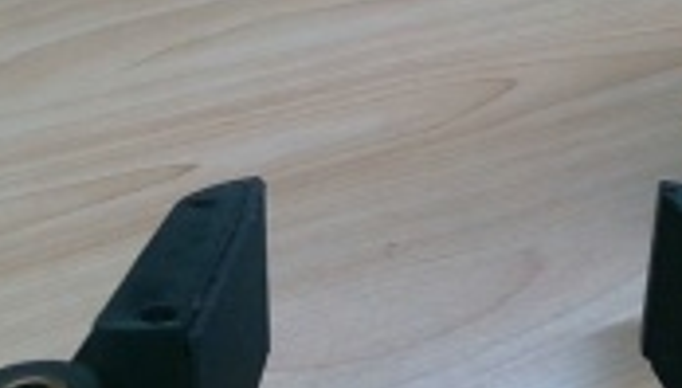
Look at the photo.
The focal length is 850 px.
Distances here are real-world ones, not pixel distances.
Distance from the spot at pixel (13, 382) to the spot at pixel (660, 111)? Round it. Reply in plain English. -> 9 in
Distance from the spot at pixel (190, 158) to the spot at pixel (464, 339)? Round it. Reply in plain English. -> 4 in
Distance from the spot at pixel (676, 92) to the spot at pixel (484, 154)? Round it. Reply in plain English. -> 3 in
